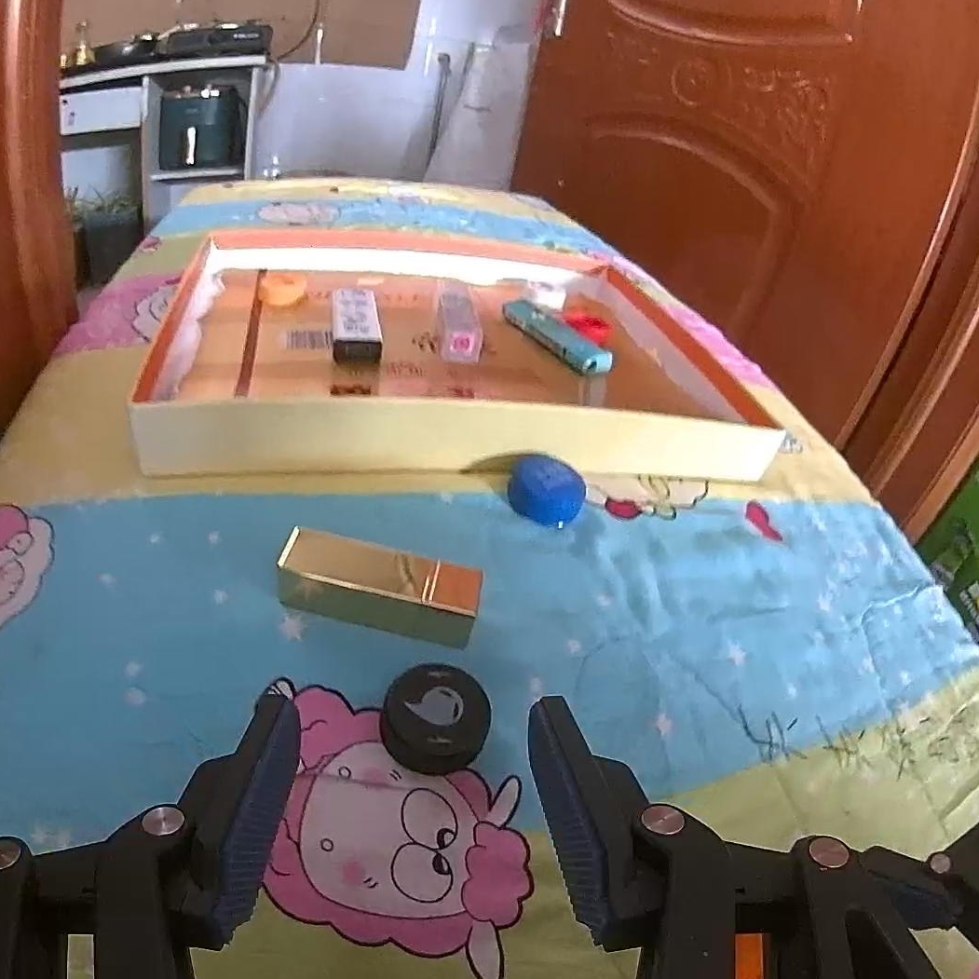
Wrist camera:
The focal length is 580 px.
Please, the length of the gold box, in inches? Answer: 2.4
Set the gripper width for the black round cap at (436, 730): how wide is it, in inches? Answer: 1.1
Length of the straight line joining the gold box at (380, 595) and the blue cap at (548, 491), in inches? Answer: 3.3
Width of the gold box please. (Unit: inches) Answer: 1.0
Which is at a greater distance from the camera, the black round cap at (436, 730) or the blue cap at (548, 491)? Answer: blue cap
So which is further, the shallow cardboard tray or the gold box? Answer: shallow cardboard tray
